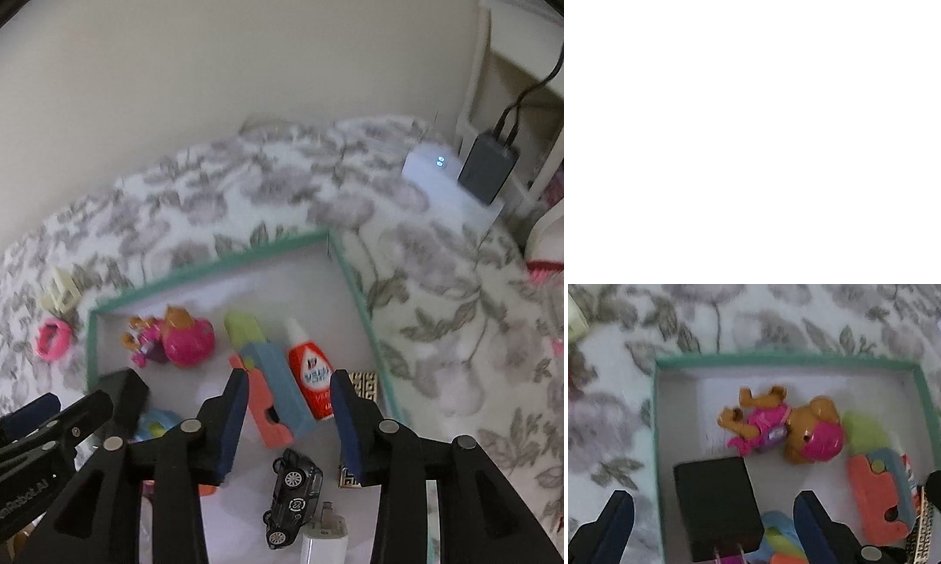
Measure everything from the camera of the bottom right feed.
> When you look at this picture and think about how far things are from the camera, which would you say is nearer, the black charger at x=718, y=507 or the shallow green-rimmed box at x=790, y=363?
The black charger sits closer.
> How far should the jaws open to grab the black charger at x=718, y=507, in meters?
I'd estimate 0.039 meters.
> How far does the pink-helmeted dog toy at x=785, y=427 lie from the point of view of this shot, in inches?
That's 7.1 inches.
